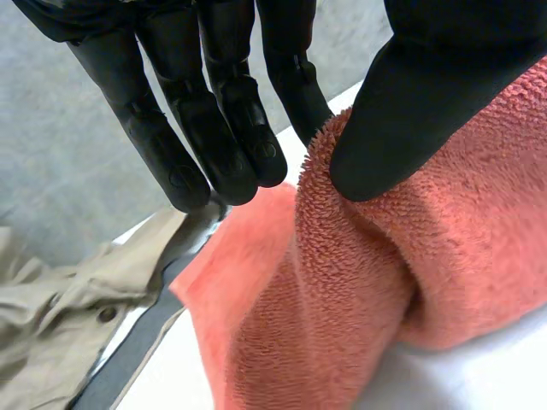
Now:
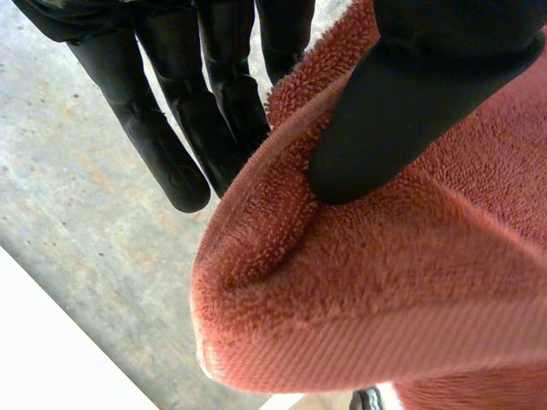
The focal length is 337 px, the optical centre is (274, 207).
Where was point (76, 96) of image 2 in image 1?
out of view
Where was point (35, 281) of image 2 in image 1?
out of view
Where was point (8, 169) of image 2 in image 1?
out of view
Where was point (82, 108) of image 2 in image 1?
out of view
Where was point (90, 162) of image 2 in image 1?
out of view
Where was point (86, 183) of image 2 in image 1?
out of view
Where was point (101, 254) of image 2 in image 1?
out of view
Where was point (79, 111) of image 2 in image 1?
out of view
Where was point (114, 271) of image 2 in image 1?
out of view
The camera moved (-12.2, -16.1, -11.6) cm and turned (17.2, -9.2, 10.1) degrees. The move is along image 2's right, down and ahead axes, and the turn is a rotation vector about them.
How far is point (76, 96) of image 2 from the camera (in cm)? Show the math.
Same point in image 1: out of view, so can't triangulate
Estimated depth ≈ 68.0 cm
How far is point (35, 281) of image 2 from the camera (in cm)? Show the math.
Same point in image 1: out of view, so can't triangulate
Estimated depth ≈ 66.5 cm
